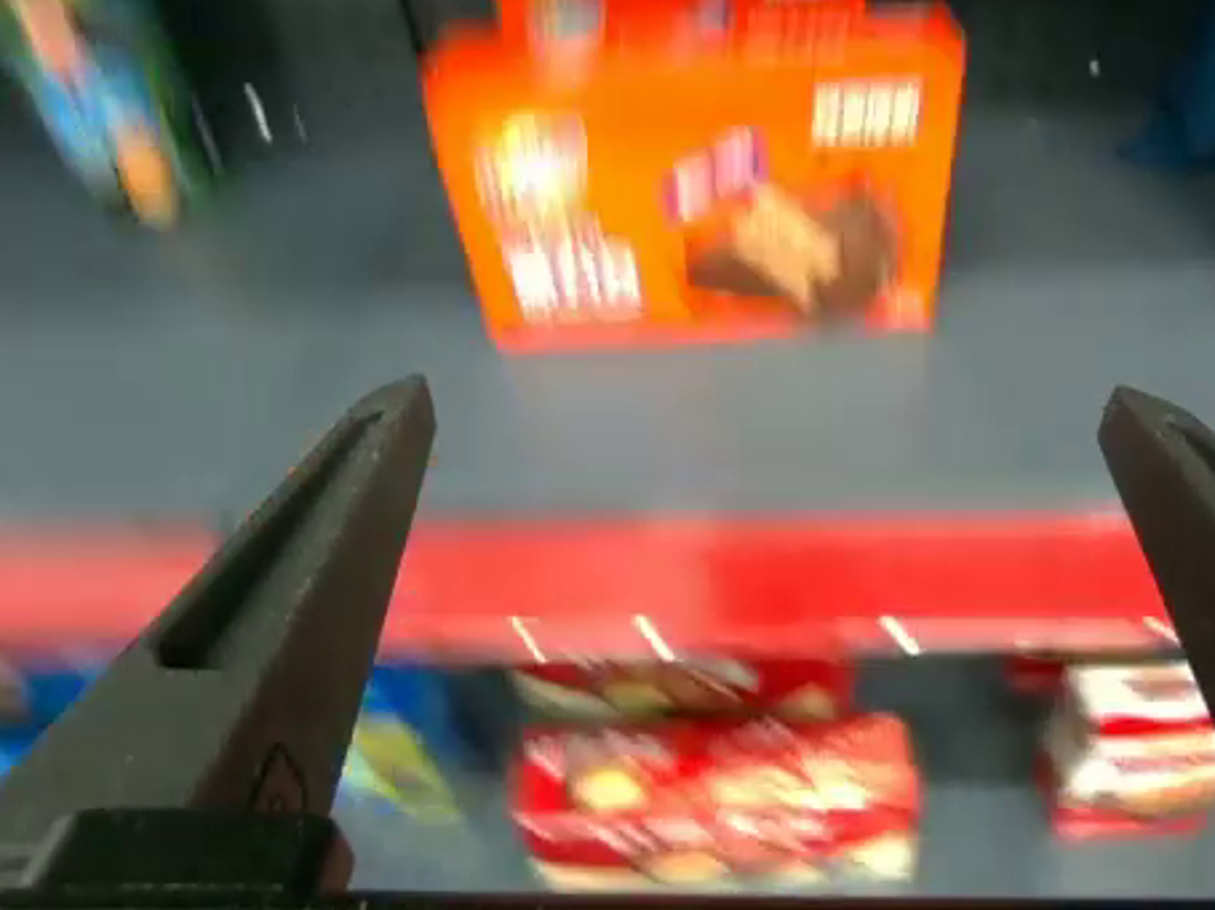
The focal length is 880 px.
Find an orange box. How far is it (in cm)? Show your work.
Pixel: (700, 182)
Opposite edges: (450, 192), (952, 164)
Size in the image = sqrt((952 - 450)^2 + (192 - 164)^2) = 503 px
Actual size: about 16.7 cm
Distance from the camera = focal length * actual size / size in the image = 880 * 16.7 / 503 = 29.2 cm
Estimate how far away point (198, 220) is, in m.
0.426
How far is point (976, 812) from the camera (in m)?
0.552
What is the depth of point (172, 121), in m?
0.426
